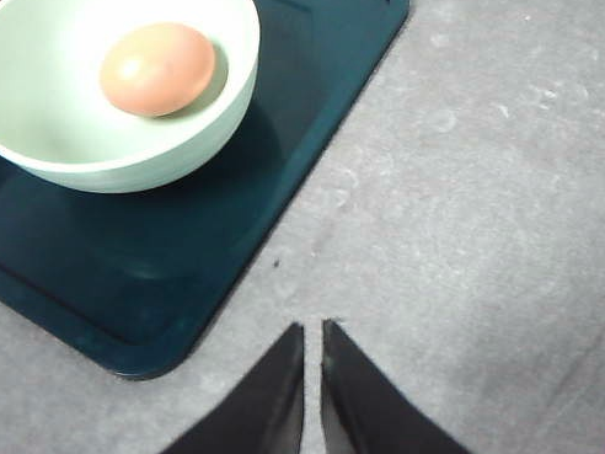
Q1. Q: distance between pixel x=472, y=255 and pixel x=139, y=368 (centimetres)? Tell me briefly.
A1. Approximately 15.5 cm.

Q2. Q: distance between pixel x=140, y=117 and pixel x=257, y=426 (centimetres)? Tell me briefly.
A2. Approximately 24.3 cm.

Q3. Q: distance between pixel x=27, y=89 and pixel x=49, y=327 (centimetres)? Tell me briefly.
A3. Approximately 11.4 cm.

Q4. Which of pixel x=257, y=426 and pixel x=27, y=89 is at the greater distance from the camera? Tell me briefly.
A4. Looks like pixel x=27, y=89.

